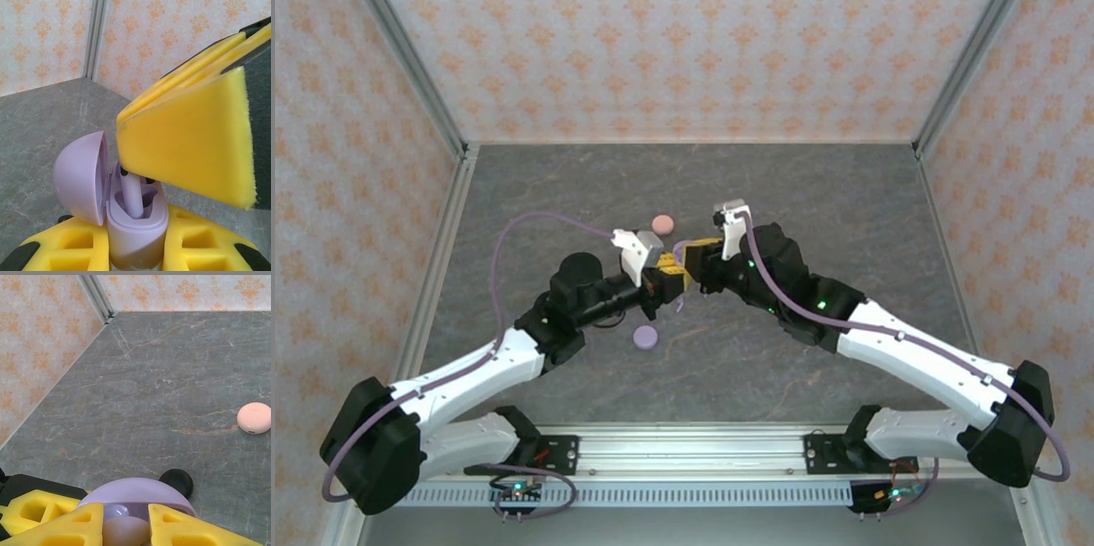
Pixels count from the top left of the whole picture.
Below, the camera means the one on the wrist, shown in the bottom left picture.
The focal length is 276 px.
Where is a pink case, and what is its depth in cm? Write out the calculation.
Pixel: (255, 418)
Opposite edges: (255, 402), (255, 434)
Span in the image = 434 - 402 = 32 px
Real span ~ 4.7 cm
Distance from the camera = focal length * real span / span in the image = 276 * 4.7 / 32 = 40.5 cm
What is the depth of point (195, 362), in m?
0.535
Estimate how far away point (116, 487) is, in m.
0.108
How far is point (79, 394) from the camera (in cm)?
62.6
